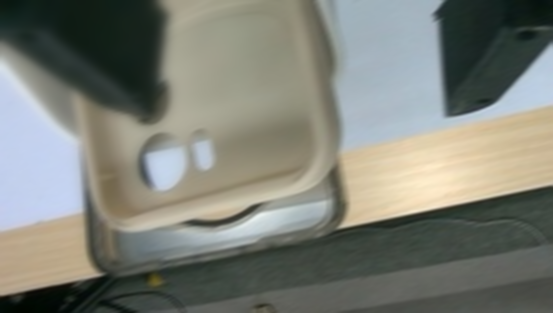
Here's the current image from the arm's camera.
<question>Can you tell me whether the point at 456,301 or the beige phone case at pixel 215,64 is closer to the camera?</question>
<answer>beige phone case at pixel 215,64</answer>
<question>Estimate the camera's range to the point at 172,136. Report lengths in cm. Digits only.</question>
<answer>14.8</answer>
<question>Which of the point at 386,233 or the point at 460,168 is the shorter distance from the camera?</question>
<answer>point at 460,168</answer>
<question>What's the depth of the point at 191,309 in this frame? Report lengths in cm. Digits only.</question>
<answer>177.5</answer>
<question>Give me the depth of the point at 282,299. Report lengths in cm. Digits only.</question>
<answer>168.7</answer>
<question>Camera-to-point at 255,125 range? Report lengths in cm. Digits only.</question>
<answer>13.2</answer>
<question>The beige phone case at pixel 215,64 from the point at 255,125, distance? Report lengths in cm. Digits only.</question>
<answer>2.3</answer>
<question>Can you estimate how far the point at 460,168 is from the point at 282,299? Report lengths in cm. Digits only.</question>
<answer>146.1</answer>
